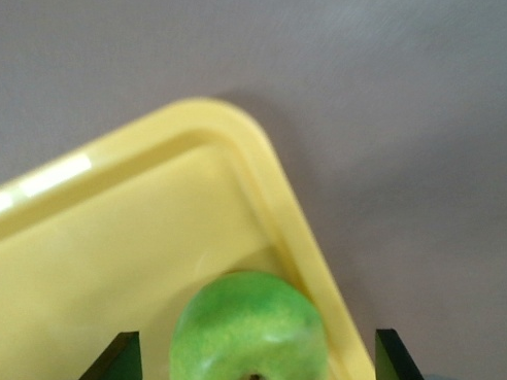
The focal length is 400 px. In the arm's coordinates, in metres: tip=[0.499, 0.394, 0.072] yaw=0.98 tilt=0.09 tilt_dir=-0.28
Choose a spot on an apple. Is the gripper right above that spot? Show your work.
Apple: at (248, 352)
Where the gripper would land: (259, 329)
Offset right in the image ≈ -0.004 m
Offset up in the image ≈ -0.008 m
Image right, in the arm's axes = (cos(yaw), sin(yaw)) = (cos(0.98), sin(0.98)) = (0.557, 0.830)
Image up, in the arm's axes = (-sin(yaw), cos(yaw)) = (-0.830, 0.557)
Move = offset right · image right + offset up · image up = -0.004 · (0.557, 0.830) + (-0.008) · (-0.830, 0.557) = (0.004, -0.008) m
Goal = tip + move = (0.499, 0.394) + (0.004, -0.008) = (0.503, 0.386) m
Length of the move = √(0.004² + (-0.008)²) = 0.009 m
Lined up (within 0.02 m)? 0.009 < 0.02, so yes
